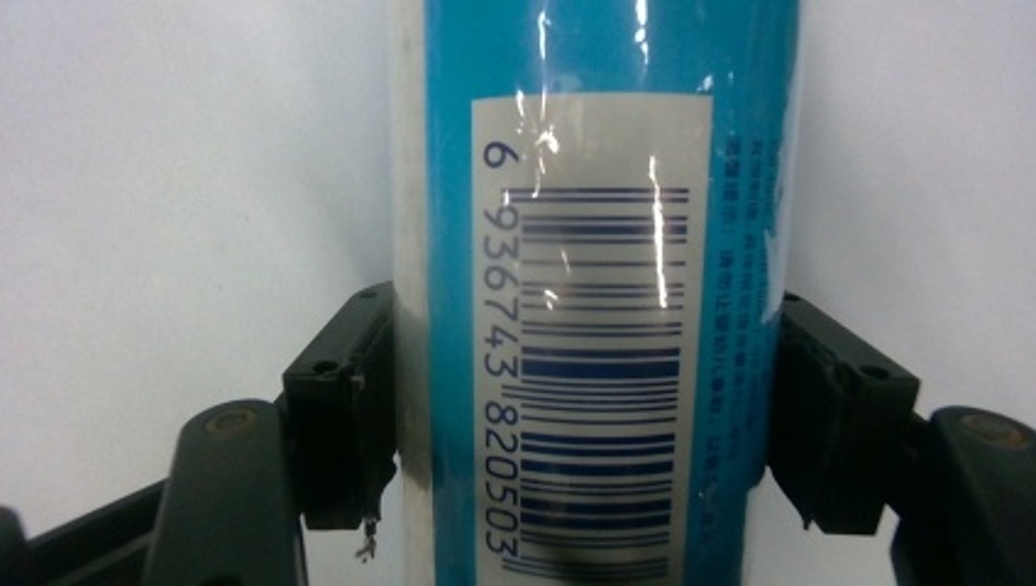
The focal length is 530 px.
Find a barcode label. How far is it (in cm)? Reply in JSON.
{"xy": [592, 162], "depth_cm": 5.6}
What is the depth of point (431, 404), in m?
0.07
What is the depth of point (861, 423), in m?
0.07
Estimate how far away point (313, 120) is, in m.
0.11
